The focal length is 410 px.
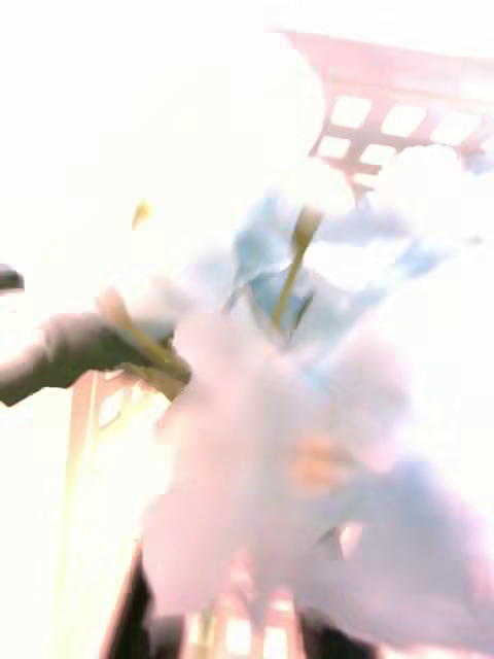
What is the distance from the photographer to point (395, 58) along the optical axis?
14.3 cm

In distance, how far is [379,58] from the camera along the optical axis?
0.14 metres

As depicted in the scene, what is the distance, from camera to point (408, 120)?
172mm

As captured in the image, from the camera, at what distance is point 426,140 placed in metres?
0.18

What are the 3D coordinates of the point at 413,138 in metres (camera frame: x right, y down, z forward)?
(0.077, -0.088, 0.184)

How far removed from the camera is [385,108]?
166 mm

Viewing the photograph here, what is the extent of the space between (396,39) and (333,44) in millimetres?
21

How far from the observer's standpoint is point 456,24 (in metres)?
0.24

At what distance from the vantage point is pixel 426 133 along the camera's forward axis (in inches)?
7.05

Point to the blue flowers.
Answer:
[279, 289]

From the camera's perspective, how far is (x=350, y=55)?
0.14 m

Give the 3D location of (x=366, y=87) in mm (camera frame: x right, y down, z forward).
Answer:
(47, -94, 155)
